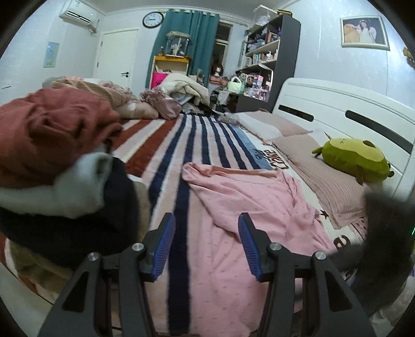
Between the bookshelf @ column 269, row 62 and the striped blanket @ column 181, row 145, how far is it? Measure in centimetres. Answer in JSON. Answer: {"value_cm": 162.4}
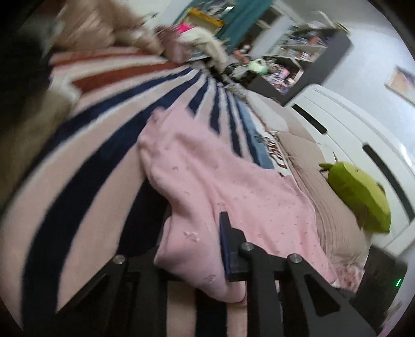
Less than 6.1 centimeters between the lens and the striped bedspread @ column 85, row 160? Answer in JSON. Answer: {"value": false}
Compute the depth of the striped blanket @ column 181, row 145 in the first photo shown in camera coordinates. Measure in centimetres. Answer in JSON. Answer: {"value_cm": 68.3}
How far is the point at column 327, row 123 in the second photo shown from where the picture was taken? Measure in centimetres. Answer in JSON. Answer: {"value_cm": 84.7}
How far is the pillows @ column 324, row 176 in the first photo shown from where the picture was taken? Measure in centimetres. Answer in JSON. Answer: {"value_cm": 49.6}
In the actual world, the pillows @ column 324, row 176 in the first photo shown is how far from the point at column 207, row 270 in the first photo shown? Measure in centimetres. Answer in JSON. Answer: {"value_cm": 55.7}
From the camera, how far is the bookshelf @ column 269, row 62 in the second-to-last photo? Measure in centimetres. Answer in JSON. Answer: {"value_cm": 140.3}
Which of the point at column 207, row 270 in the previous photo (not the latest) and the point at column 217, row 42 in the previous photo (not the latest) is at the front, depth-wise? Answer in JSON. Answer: {"value": "point at column 207, row 270 in the previous photo (not the latest)"}
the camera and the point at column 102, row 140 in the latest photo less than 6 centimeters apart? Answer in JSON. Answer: {"value": false}
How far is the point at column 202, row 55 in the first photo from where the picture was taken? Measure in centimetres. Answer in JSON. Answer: {"value_cm": 232.8}
